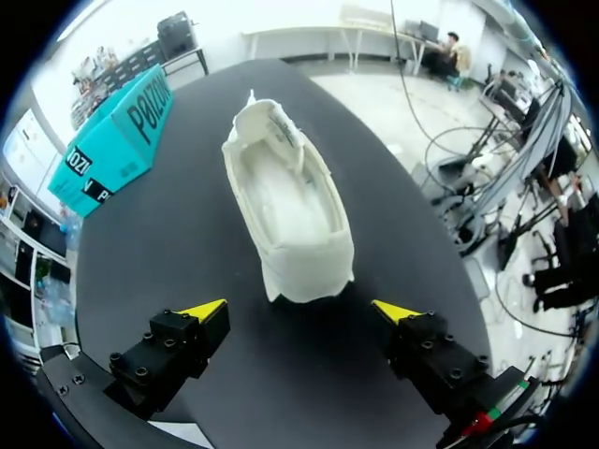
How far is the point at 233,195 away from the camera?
260 mm

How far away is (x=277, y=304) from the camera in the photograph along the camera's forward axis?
19.8 cm

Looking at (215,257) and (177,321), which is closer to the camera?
(177,321)

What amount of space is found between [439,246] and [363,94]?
2248 millimetres

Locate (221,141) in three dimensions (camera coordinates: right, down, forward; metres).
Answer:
(-0.144, -0.160, 0.315)

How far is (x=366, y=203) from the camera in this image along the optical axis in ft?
0.81

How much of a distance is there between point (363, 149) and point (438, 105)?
108.49 inches

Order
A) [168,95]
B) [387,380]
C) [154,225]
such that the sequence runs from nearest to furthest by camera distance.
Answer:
[387,380] < [154,225] < [168,95]

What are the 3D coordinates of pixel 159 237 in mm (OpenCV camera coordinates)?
(-207, 11, 238)

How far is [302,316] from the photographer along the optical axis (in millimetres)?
191

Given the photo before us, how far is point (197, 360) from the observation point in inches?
2.56

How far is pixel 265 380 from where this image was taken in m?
0.16

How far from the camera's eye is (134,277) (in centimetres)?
21.2

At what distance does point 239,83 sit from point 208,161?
346mm

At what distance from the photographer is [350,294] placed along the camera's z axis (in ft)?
0.65

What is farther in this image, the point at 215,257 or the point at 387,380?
the point at 215,257

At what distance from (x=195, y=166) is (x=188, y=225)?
0.378ft

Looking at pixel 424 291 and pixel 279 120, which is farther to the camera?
pixel 424 291

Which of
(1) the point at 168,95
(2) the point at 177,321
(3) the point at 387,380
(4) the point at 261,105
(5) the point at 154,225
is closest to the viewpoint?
(2) the point at 177,321

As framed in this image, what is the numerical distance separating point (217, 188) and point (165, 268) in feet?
0.45

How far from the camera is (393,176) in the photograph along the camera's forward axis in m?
0.27

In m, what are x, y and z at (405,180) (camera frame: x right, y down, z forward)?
(0.159, -0.074, 0.262)

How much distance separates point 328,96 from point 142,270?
492 mm
